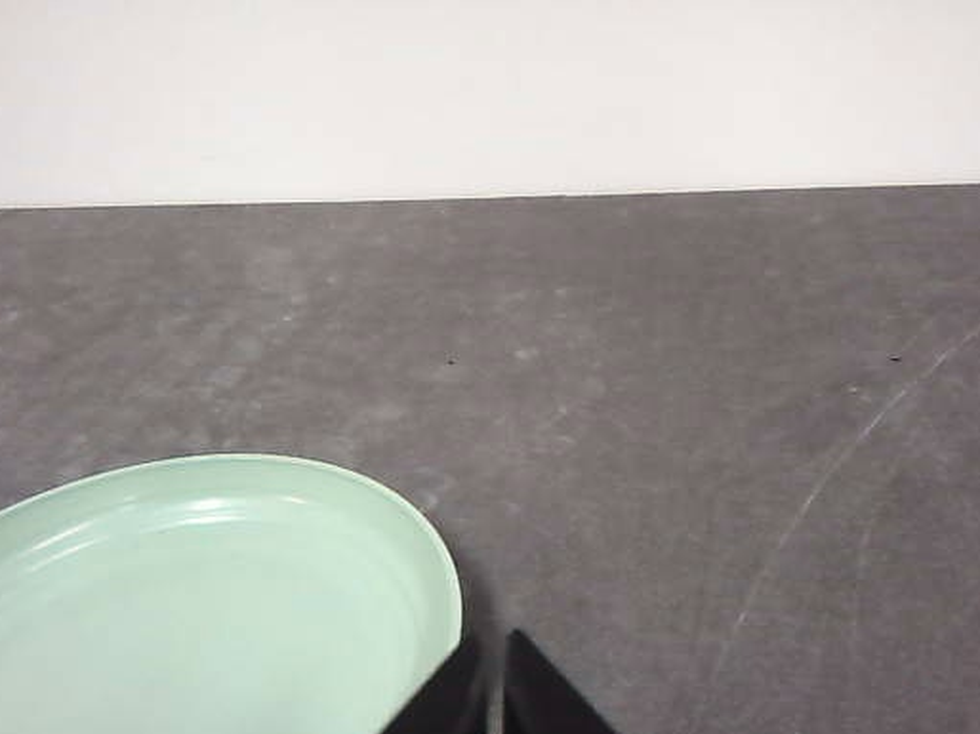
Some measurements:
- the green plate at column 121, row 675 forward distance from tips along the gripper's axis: 13 centimeters
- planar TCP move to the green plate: left 12 centimeters and down 10 centimeters
